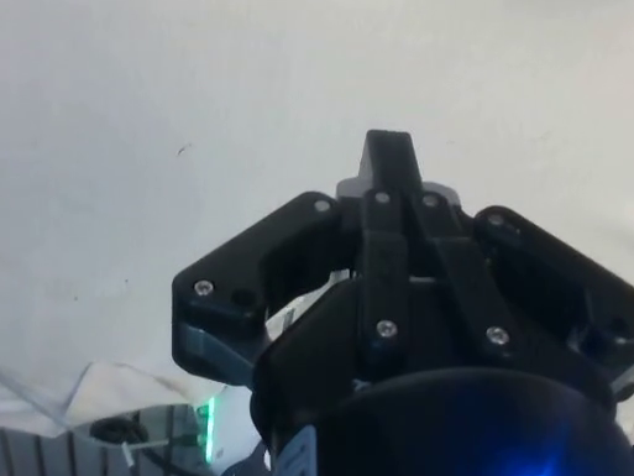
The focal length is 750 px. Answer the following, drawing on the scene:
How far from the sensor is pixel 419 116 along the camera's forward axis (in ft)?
2.07

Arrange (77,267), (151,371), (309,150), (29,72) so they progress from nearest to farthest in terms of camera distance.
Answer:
(29,72)
(309,150)
(77,267)
(151,371)

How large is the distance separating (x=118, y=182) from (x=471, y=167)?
0.31m

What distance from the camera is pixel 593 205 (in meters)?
0.70

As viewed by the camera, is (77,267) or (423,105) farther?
(77,267)

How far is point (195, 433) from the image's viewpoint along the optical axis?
919 mm

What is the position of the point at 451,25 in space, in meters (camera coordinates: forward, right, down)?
(0.581, 0.101, -0.160)

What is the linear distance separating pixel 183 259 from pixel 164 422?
0.28m

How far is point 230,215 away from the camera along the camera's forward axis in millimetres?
693

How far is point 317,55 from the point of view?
592 mm

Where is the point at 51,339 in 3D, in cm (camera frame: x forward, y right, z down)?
(79.4, -28.4, 10.9)

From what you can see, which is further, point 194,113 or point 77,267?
point 77,267

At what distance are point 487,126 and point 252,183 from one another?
8.13 inches

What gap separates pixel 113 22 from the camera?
56.8cm

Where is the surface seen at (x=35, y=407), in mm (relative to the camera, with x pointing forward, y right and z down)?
(858, -327, 196)

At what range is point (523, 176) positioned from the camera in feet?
2.22

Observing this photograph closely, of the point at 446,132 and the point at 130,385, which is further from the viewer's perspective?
the point at 130,385

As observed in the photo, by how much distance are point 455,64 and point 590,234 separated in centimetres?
23.3

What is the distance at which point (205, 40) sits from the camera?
581 millimetres

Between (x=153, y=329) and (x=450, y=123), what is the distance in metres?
0.37

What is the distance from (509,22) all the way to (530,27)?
0.02m

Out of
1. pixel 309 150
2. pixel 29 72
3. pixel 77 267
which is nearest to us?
pixel 29 72

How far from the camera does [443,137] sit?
0.65m
